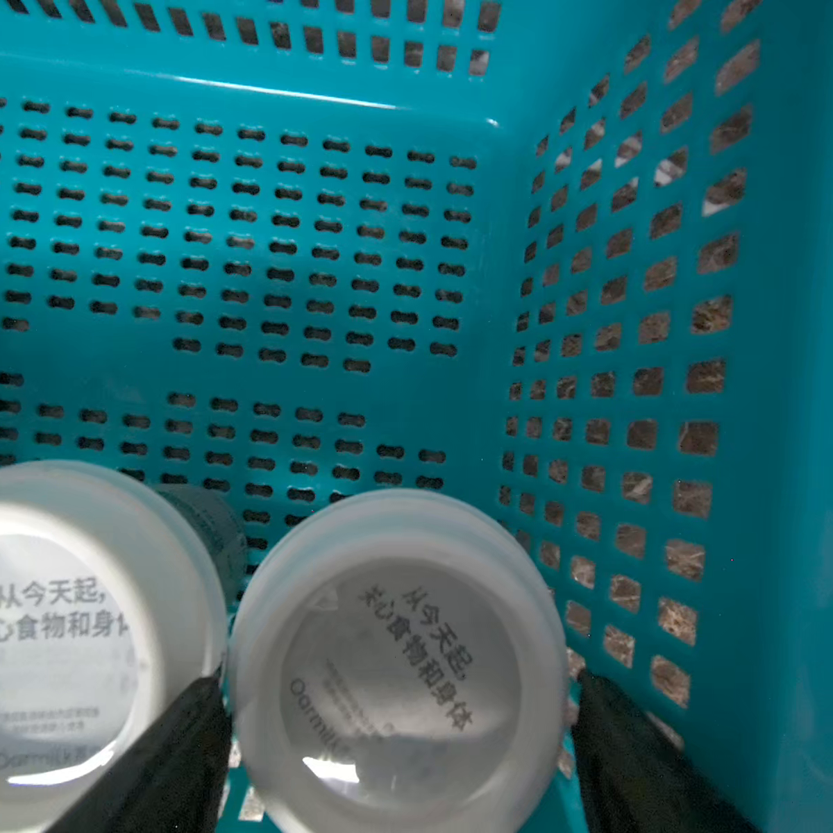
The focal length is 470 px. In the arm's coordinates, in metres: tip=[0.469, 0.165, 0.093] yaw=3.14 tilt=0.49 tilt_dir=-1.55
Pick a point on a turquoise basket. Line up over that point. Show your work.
Turquoise basket: at (298, 253)
Spot straight below the gripper: (397, 694)
Gap right in the image ≈ -0.037 m
Gap up in the image ≈ 0.110 m
Image right, in the arm's axes = (cos(yaw), sin(yaw)) = (cos(3.14), sin(3.14)) = (-1.000, 0.002)
Image up, in the arm's axes = (-sin(yaw), cos(yaw)) = (-0.002, -1.000)
Move = gap right · image right + gap up · image up = -0.037 · (-1.000, 0.002) + 0.110 · (-0.002, -1.000) = (0.037, -0.110) m
New position = tip + move = (0.469, 0.165) + (0.037, -0.110) = (0.506, 0.055) m
Distance to move = √(0.037² + (-0.110)²) = 0.116 m
Already lined up (within 0.02 m)? 0.116 ≥ 0.02, so no
